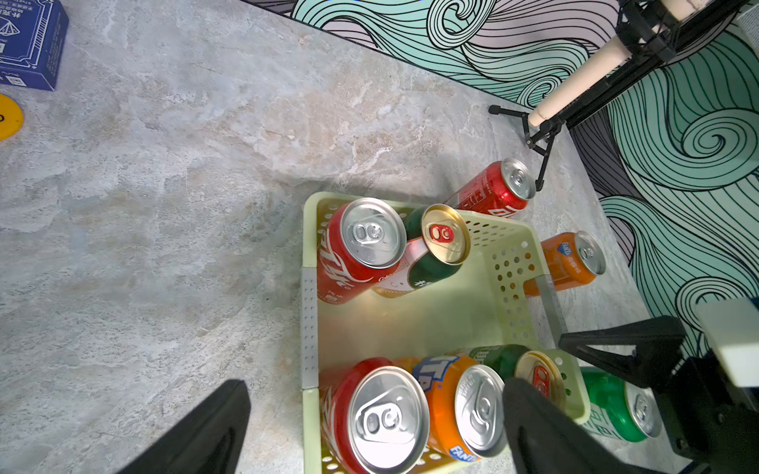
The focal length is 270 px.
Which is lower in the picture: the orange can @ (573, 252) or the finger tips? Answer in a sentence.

The finger tips are lower in the picture.

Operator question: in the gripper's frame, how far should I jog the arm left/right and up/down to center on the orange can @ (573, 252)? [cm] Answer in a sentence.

Aligning the claw with the orange can @ (573, 252) in the tool frame takes 23.6 centimeters to the right and 6.4 centimeters down.

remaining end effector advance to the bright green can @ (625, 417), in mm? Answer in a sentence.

Along where the gripper points, the separation between its tips and the bright green can @ (625, 417) is 93 millimeters.

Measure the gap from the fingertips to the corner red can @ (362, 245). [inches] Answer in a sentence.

The straight-line distance between the gripper tips and the corner red can @ (362, 245) is 4.3 inches.

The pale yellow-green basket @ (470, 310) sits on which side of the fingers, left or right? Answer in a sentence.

To reach the pale yellow-green basket @ (470, 310), the hand has to go right.

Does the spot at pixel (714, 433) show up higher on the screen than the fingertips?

No.

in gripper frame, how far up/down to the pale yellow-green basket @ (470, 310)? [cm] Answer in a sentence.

The gripper's vertical error to the pale yellow-green basket @ (470, 310), expressed in its own frame, is 14.9 centimeters down.

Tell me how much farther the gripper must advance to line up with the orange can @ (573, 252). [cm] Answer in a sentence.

Only counting the approach direction, the orange can @ (573, 252) is forward of the fingertip plane by 21.3 centimeters.

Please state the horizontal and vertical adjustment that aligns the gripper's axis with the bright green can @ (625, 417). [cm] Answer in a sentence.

To center the bright green can @ (625, 417) on the tool axis, the gripper moves 24.1 centimeters to the right and 16.7 centimeters down.

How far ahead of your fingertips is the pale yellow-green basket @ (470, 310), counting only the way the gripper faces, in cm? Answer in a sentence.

The gripper's remaining advance to be level with the pale yellow-green basket @ (470, 310) is 21.6 centimeters.

